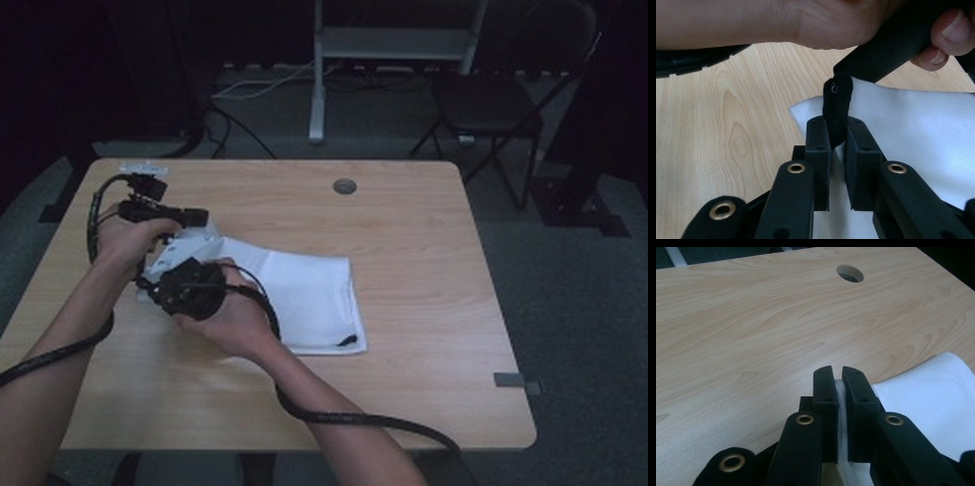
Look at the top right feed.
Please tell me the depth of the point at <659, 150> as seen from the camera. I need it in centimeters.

21.7 cm

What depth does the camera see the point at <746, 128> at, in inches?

9.4 in

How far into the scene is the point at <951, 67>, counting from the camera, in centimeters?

32.9 cm

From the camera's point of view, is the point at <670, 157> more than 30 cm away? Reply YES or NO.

NO

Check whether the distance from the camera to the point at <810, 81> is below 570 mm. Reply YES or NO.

YES

